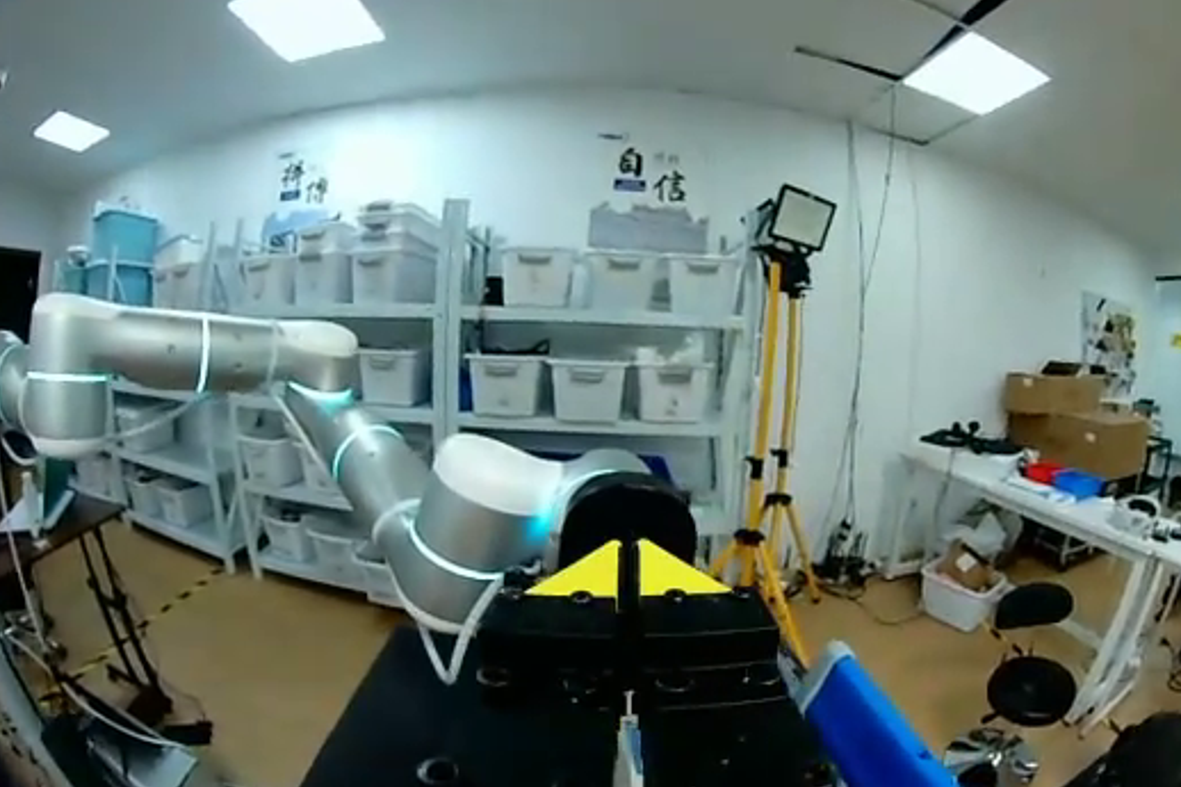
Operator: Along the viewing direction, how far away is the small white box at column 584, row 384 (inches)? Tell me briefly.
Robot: From the lens, the small white box at column 584, row 384 is about 68.2 inches away.
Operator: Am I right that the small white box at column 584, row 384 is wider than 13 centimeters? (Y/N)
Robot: Y
